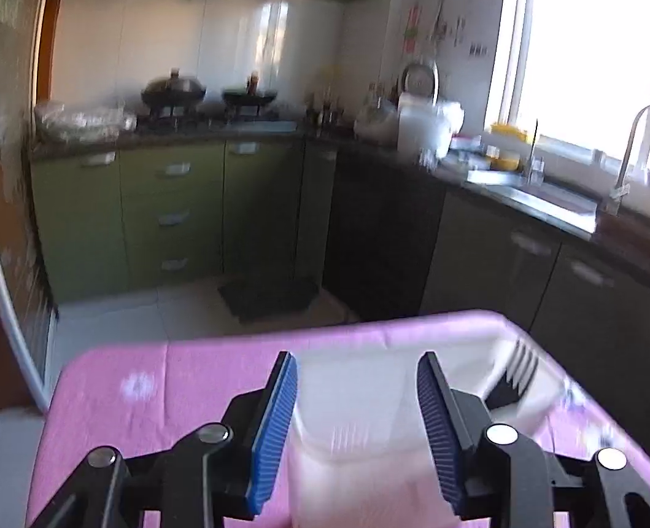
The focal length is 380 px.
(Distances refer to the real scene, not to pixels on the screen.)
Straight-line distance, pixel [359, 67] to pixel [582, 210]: 5.0 ft.
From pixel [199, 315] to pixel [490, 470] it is 5.6 ft.
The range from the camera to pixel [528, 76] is 4.5 ft.
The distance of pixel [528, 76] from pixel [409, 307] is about 3.8 ft.
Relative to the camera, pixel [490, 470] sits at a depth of 0.2 ft.
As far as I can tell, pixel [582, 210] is 3.3 ft from the camera.
